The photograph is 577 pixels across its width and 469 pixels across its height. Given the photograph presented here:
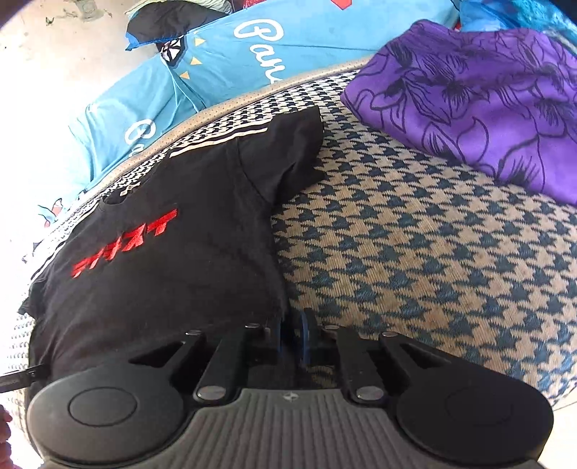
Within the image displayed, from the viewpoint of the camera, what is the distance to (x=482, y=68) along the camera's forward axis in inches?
6.97

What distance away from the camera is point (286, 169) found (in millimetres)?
244

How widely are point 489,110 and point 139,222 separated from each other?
394 millimetres

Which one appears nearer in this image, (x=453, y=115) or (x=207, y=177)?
(x=453, y=115)

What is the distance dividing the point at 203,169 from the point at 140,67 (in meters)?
0.32

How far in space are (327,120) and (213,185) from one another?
0.514 feet

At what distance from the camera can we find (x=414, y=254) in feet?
0.55

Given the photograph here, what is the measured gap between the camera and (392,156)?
23.4 centimetres

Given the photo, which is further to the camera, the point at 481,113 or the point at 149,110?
the point at 149,110

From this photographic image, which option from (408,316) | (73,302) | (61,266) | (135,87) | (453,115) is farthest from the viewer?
(135,87)

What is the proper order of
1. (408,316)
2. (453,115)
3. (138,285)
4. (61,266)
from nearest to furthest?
(408,316) → (453,115) → (138,285) → (61,266)

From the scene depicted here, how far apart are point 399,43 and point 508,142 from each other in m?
0.14

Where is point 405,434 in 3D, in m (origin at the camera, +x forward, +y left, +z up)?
(0.041, -0.023, -0.037)

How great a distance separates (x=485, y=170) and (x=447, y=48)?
17.2 cm

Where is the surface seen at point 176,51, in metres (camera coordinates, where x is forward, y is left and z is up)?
(0.358, 0.206, 0.361)

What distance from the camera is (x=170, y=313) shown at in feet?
0.67

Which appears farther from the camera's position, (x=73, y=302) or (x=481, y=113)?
(x=73, y=302)

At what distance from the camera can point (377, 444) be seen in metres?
0.04

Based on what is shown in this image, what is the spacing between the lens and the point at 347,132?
27.2 centimetres

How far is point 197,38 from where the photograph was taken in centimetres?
35.4

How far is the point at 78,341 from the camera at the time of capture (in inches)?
8.66

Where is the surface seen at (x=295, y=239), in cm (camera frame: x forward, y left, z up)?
(21.2, -0.4, 0.9)

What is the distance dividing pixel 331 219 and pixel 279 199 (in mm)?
56
